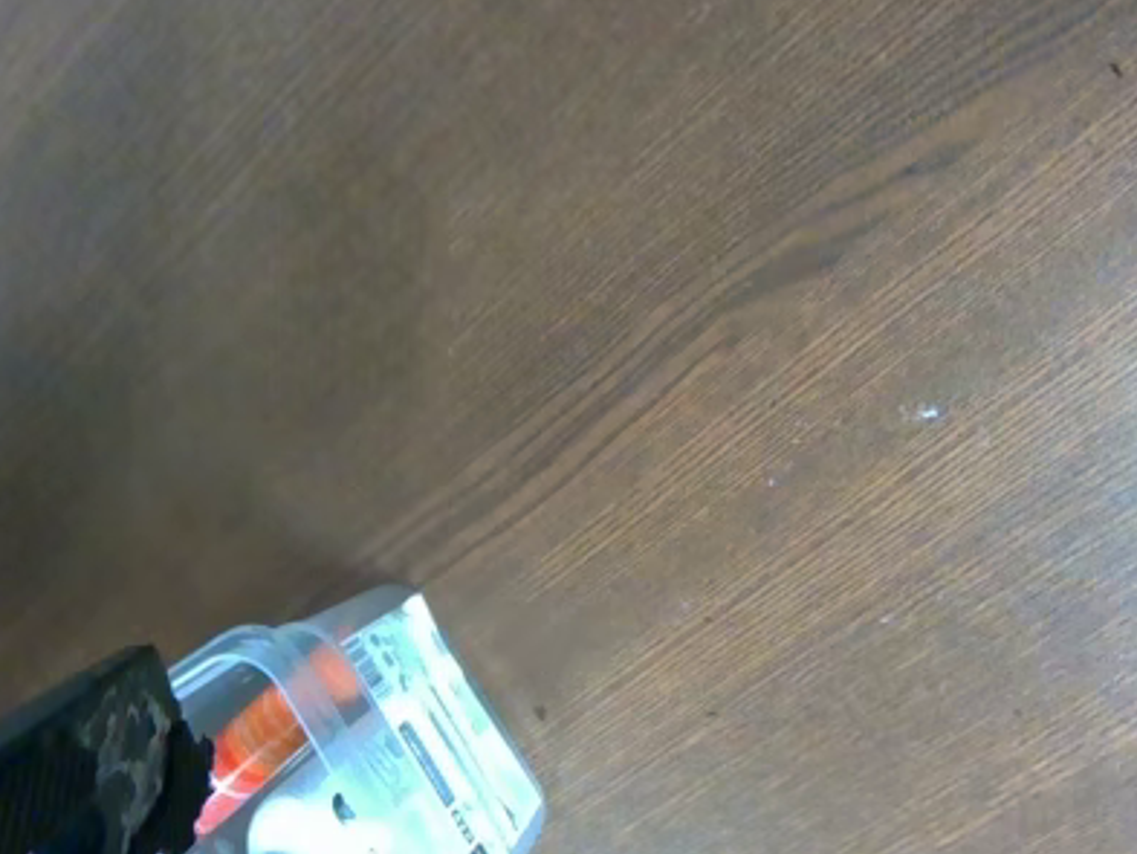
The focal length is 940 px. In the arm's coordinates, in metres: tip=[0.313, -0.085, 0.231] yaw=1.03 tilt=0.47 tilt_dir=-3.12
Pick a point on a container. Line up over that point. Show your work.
Container: pixel (374, 783)
Where the gripper would land: (809, 432)
Gap right in the image: about -0.124 m
Gap up in the image: about -0.104 m
Image right, in the arm's axes = (cos(yaw), sin(yaw)) = (cos(1.03), sin(1.03)) = (0.515, 0.857)
Image up, in the arm's axes = (-sin(yaw), cos(yaw)) = (-0.857, 0.515)
Move = gap right * image right + gap up * image up = -0.124 * (0.515, 0.857) + (-0.104) * (-0.857, 0.515) = (0.025, -0.160) m
Target = tip + move = (0.313, -0.085) + (0.025, -0.160) = (0.338, -0.245) m
Length of the move = sqrt(0.025^2 + (-0.160)^2) = 0.162 m
Lined up to begin with (within 0.02 m)? 0.162 >= 0.02, so no
